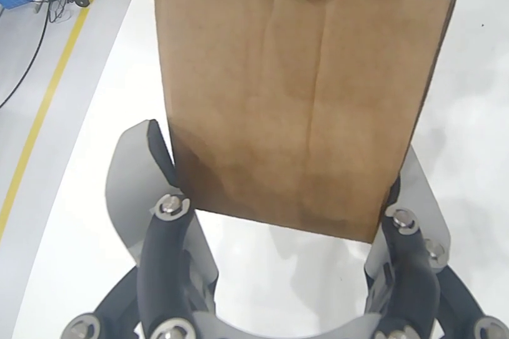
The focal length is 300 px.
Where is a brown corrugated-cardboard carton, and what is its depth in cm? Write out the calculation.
Location: (295, 91)
Opposite edges: (160, 57), (434, 66)
Size in the image = √((434 - 160)² + (66 - 57)²) = 274 px
Physical size ≈ 8.6 cm
Distance = focal length × physical size / size in the image = 300 × 8.6 / 274 = 9.4 cm
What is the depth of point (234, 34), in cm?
9.1
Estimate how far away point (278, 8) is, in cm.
8.6
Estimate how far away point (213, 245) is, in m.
0.221
